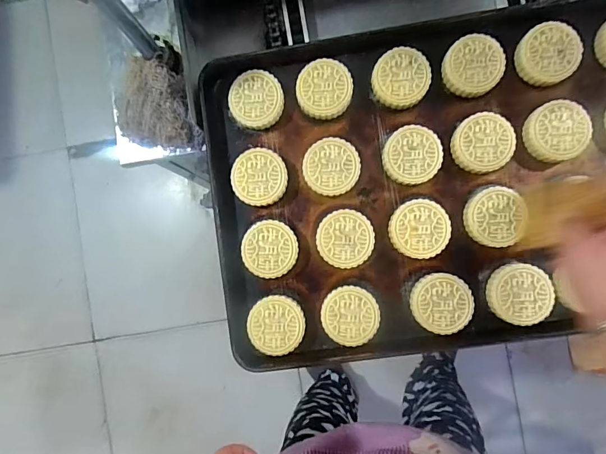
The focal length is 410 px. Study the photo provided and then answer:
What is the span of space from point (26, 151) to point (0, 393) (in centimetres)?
76.5

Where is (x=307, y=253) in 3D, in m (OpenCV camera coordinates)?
(0.005, 0.034, 0.530)

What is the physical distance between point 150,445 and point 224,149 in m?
1.048

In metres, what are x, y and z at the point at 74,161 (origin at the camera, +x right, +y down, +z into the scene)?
(-0.709, -0.205, 1.272)

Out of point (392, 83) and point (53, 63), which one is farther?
point (53, 63)

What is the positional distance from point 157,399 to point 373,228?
1.017m

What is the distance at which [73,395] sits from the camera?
1248 millimetres

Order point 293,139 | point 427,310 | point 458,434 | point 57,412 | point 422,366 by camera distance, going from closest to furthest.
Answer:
1. point 427,310
2. point 293,139
3. point 458,434
4. point 422,366
5. point 57,412

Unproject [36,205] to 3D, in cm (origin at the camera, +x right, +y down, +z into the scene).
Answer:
(-84.9, -6.9, 130.3)

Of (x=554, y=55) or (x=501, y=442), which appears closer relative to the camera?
(x=554, y=55)

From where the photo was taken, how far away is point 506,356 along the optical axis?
3.872 feet

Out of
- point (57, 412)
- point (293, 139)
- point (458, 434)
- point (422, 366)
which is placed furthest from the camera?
point (57, 412)

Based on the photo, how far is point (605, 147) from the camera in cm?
52.5

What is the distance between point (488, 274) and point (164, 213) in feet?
3.299

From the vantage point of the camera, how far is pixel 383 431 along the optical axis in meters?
0.637

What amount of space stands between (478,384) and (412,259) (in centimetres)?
87.2

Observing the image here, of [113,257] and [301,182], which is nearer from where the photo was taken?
[301,182]

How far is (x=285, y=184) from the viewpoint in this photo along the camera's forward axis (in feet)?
1.727

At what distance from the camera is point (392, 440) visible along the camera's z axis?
61.8 centimetres

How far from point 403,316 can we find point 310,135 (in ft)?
0.856

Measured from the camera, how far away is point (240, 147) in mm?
538

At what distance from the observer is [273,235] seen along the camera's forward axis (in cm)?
50.9

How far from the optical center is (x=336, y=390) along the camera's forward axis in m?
0.992
